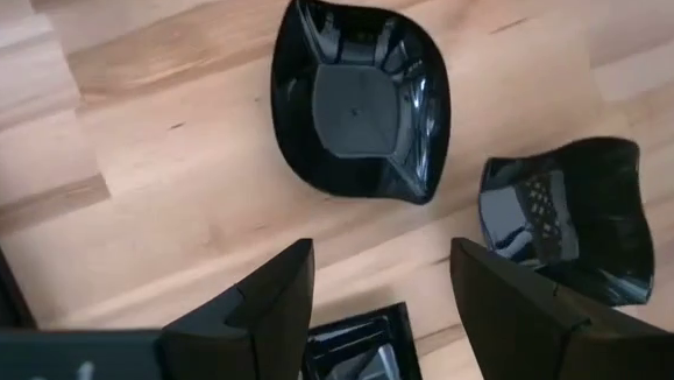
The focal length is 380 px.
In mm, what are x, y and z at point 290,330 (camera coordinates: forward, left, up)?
(79, 10, -29)

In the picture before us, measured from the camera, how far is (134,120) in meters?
0.182

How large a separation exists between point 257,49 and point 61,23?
0.291ft

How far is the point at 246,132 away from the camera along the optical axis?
0.188 meters

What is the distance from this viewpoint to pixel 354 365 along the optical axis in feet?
0.610

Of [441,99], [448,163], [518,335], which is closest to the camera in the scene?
[518,335]

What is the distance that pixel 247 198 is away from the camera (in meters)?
0.189

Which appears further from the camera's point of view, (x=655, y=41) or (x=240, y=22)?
(x=655, y=41)

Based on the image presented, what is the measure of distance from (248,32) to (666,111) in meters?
0.242

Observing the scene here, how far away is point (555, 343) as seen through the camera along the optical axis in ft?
0.196

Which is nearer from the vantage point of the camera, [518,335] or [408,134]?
[518,335]

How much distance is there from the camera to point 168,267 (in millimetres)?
186

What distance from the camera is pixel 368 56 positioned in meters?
0.172

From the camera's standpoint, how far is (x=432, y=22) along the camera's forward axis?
0.197 meters

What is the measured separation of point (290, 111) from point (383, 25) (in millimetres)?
59

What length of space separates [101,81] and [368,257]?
154 mm

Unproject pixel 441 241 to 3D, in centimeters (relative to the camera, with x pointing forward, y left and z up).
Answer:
(20.1, -5.7, -2.8)

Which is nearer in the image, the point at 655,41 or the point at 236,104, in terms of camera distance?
the point at 236,104

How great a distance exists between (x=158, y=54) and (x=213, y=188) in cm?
6.8

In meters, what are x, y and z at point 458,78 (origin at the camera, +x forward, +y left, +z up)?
(0.199, -0.065, 0.059)

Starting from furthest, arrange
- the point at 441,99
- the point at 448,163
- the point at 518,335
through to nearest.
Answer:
the point at 448,163 → the point at 441,99 → the point at 518,335

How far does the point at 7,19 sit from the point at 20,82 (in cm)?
2.8

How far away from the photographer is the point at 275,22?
188mm
